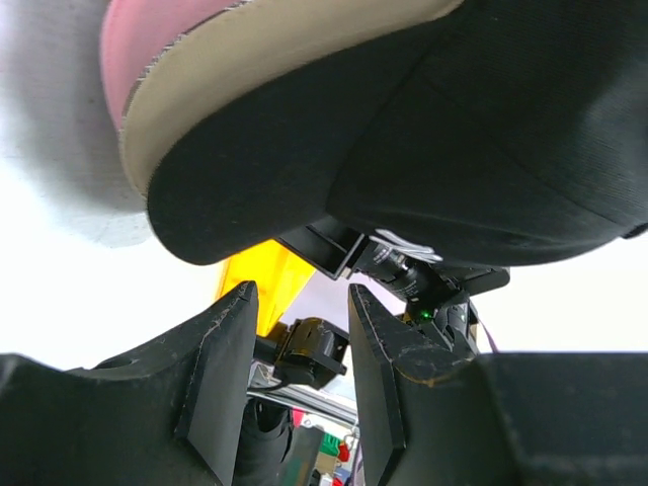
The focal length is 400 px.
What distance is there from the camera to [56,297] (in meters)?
0.19

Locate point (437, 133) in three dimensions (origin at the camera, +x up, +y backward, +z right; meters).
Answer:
(0.036, -0.127, 0.039)

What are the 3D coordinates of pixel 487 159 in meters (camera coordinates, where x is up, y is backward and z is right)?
(0.028, -0.126, 0.055)

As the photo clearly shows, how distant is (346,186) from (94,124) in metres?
0.11

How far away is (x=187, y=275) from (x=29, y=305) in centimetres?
16.0

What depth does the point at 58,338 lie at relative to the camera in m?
0.20

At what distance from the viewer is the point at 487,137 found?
122mm

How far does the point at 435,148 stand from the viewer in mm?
131

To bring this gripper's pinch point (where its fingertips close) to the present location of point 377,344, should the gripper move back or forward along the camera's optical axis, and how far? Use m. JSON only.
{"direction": "back", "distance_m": 0.062}

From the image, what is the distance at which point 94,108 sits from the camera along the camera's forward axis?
16.9cm

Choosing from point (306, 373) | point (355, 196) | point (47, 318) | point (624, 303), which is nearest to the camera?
point (355, 196)

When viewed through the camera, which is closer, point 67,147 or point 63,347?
point 67,147

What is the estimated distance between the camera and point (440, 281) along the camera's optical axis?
15.50 inches

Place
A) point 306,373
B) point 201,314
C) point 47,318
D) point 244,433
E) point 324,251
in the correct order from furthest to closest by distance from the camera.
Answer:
point 244,433
point 306,373
point 324,251
point 47,318
point 201,314

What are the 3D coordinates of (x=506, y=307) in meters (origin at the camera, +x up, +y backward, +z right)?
(-0.119, -0.778, 0.374)

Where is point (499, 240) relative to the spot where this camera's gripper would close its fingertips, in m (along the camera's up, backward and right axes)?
(0.019, -0.009, 0.079)

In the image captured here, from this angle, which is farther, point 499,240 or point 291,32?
point 499,240

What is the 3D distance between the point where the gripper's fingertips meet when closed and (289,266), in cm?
27.7

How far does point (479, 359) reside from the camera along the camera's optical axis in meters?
0.04

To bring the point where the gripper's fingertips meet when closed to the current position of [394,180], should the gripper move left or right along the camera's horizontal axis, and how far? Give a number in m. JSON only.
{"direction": "right", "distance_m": 0.033}

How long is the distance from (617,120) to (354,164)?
79mm

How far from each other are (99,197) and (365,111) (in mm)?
138

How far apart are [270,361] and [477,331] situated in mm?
262

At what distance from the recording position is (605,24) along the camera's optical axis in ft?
0.33

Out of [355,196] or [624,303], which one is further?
[624,303]

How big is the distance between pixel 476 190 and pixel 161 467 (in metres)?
0.12

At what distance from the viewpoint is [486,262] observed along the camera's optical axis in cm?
18.0
